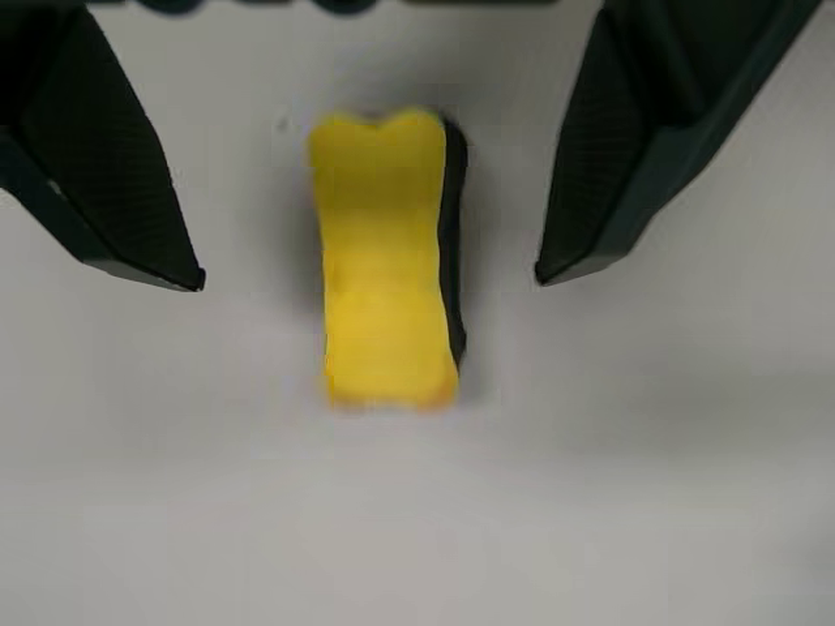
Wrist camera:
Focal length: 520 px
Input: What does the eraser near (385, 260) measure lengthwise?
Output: 2.9 inches
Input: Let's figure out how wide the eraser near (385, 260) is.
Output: 1.4 inches
